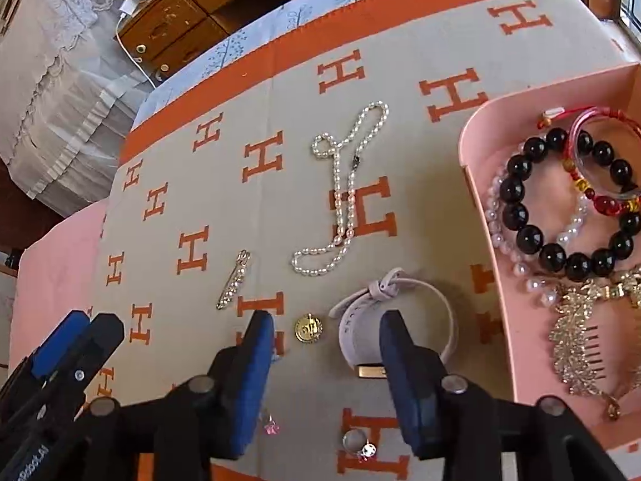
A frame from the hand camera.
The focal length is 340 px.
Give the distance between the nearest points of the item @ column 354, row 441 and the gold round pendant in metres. 0.063
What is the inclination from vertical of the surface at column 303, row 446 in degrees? 90
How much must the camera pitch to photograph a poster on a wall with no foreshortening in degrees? 54
